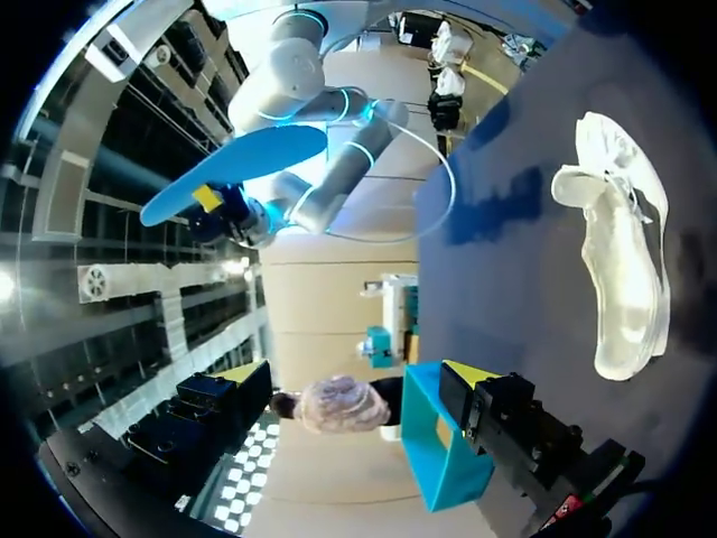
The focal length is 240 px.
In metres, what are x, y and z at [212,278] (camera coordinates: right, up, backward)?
(-3.309, -0.095, -4.731)

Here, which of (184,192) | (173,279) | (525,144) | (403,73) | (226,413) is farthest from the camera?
(173,279)

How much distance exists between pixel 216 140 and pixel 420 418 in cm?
594.6

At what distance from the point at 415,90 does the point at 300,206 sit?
2489 mm

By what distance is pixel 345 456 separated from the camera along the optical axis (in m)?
1.797

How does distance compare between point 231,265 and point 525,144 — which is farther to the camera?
point 231,265

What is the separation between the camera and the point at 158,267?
318.8 centimetres

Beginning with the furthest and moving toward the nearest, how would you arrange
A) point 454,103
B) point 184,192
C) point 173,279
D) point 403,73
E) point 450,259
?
point 173,279
point 403,73
point 454,103
point 450,259
point 184,192

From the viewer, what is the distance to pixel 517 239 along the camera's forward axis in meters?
0.372

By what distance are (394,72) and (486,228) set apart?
2.538 metres

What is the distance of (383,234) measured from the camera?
2211 millimetres

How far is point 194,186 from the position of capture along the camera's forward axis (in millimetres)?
220

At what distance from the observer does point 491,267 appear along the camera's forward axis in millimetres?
468

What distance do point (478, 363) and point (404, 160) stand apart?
6.833ft

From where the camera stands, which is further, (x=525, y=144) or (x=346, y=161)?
(x=346, y=161)

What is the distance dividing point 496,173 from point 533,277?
0.236 meters

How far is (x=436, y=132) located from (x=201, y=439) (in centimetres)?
265.1

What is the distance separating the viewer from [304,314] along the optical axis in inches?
91.93

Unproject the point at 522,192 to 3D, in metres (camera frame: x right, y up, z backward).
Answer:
(0.306, 0.151, -0.339)

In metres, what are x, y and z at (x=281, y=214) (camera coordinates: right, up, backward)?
(-0.157, 0.126, -0.471)

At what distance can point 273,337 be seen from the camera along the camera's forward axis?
2.369 meters

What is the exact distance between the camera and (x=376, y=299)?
233.2 cm

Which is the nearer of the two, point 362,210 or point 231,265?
point 362,210
